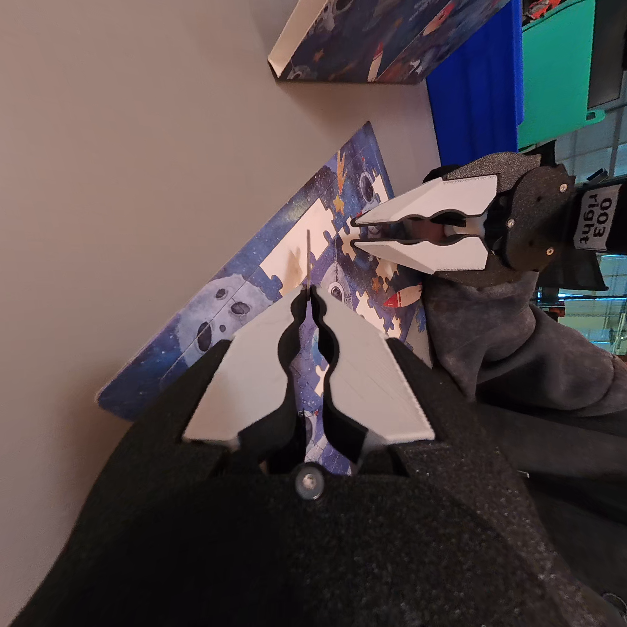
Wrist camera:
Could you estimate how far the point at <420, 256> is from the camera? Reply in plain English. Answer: Measured from the camera, the point at <420, 256> is 18.9 cm away.
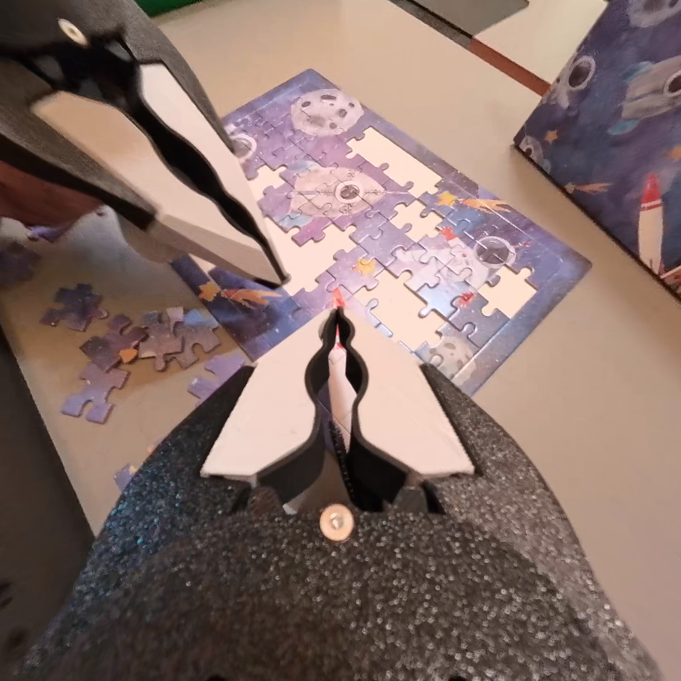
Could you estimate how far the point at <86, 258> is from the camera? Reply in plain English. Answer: Measured from the camera, the point at <86, 258> is 20.3 cm away.
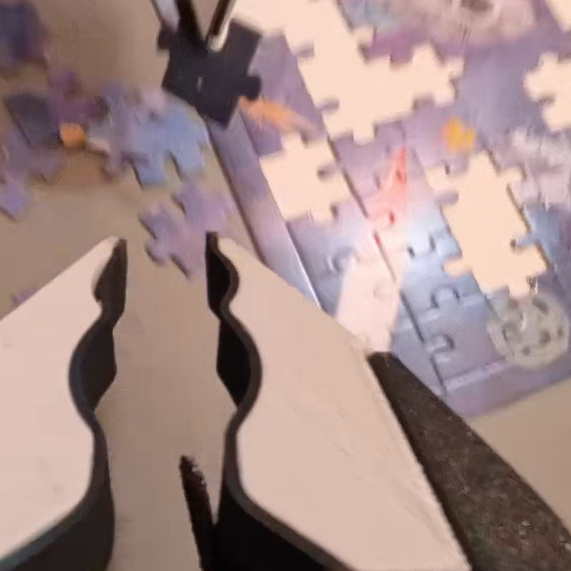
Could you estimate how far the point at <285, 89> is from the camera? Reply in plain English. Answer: Measured from the camera, the point at <285, 89> is 24.8 cm away.
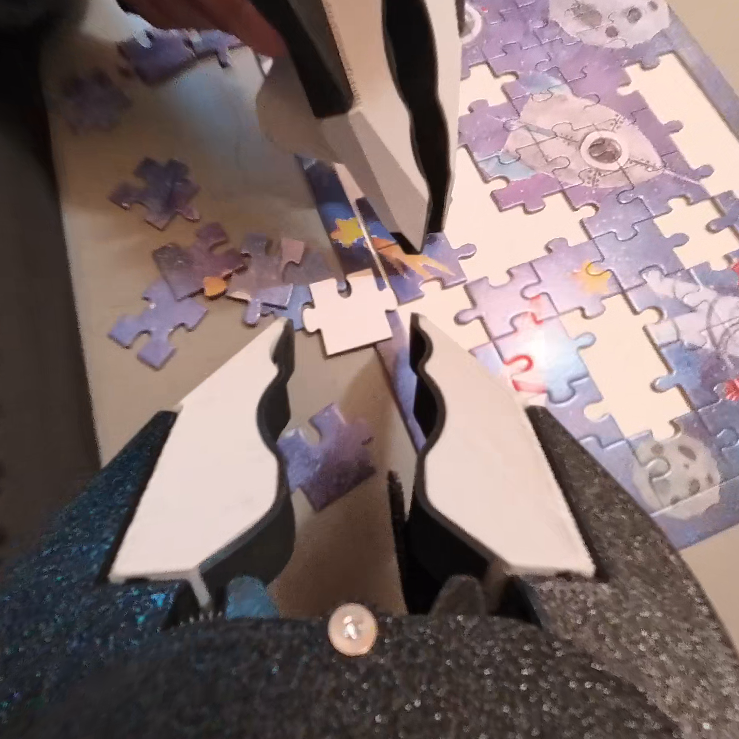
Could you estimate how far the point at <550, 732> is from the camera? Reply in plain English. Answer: Measured from the camera, the point at <550, 732> is 4.4 cm away.
